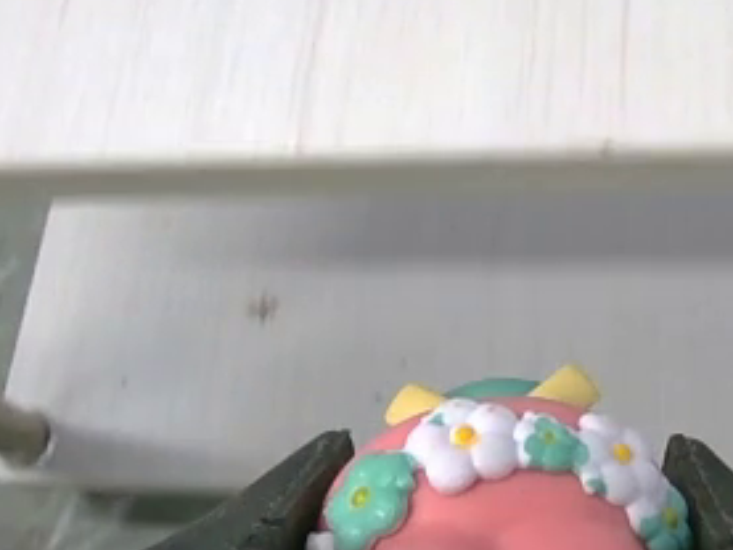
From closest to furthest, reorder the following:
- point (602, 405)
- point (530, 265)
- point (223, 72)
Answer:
point (223, 72)
point (602, 405)
point (530, 265)

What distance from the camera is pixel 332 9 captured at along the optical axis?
0.738 feet

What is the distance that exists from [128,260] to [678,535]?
482 mm

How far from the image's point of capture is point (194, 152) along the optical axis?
0.219 meters

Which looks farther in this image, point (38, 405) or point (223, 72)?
point (38, 405)

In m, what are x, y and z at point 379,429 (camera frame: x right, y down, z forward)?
(0.007, 0.072, 0.486)

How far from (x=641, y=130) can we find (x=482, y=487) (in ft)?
0.343

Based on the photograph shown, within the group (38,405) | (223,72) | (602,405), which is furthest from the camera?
(38,405)

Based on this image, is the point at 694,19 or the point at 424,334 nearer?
the point at 694,19

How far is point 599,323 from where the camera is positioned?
1.561 ft

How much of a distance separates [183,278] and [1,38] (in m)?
0.310

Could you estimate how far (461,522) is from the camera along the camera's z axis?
0.106m

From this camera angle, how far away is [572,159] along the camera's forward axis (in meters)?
0.197

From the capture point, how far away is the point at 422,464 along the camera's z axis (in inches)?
4.50

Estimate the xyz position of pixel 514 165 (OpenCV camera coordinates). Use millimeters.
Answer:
(29, -21, 201)

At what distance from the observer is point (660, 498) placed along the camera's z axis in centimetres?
11.1

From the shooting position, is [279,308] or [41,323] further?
[41,323]

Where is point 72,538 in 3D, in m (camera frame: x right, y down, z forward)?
(-0.154, 0.141, 0.580)

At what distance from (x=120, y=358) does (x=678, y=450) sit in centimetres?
44.2

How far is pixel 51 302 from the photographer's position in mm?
567

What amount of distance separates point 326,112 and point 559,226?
306 mm

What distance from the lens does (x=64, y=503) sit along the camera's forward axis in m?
0.590

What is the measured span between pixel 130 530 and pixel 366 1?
0.417 m
